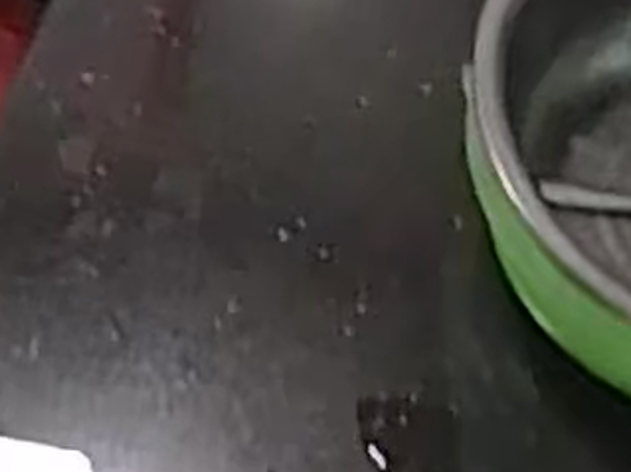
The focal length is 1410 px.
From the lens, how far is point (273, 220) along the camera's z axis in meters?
0.67

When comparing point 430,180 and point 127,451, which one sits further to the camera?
point 430,180

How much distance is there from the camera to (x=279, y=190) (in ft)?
2.23

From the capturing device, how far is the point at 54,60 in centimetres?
72.1

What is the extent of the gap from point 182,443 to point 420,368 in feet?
0.37

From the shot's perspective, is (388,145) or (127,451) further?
(388,145)

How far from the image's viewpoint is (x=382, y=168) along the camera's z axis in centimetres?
68.2

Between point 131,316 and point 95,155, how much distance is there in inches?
3.85

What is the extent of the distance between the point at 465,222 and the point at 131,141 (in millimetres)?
171

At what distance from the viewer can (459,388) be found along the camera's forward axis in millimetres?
631

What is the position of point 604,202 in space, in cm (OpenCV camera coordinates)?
(12.9, -1.5, 63.9)

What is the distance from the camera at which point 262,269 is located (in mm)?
660

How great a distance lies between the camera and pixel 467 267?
665mm

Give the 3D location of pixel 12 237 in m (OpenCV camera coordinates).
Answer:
(-0.144, 0.001, 0.661)

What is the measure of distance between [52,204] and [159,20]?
0.447 feet

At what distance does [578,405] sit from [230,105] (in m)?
0.23

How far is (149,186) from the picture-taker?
26.86 inches

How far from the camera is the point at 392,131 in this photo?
27.17 inches

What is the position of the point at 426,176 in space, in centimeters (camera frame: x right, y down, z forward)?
(5.3, -2.8, 67.7)
